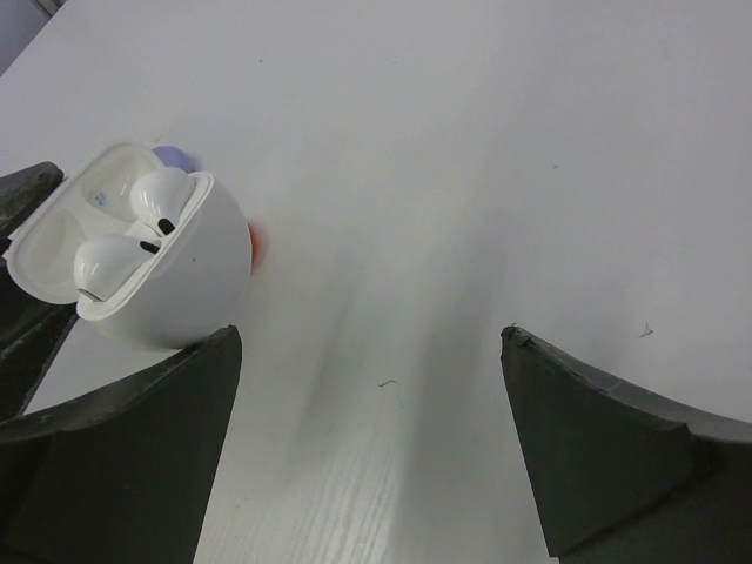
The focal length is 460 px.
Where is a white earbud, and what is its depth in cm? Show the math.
Position in the image: (108, 259)
Edge pixels: (78, 287), (131, 237)
Size in pixels = √((131 − 78)² + (287 − 237)²) = 73 px
Actual size ≈ 1.6 cm
Depth = focal length × actual size ÷ size in pixels = 460 × 1.6 ÷ 73 = 10.1 cm
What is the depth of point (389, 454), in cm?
21.7
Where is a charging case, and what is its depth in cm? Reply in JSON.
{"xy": [181, 294], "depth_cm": 11.1}
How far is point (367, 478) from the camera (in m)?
0.215
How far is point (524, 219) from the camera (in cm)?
25.3
